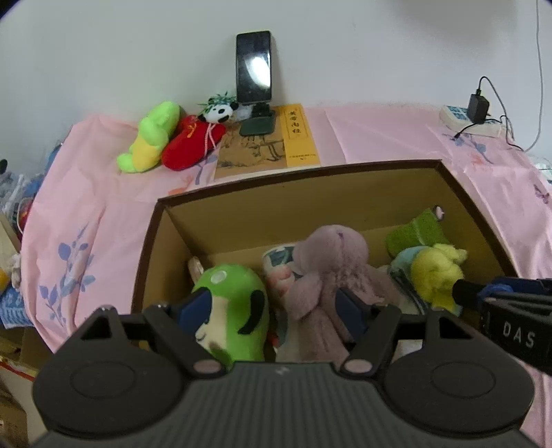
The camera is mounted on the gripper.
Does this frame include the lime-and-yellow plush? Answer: yep
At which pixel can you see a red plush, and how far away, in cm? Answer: (x=190, y=145), 44.6 cm
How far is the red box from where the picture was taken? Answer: not in frame
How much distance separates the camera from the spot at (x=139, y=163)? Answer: 44.0 cm
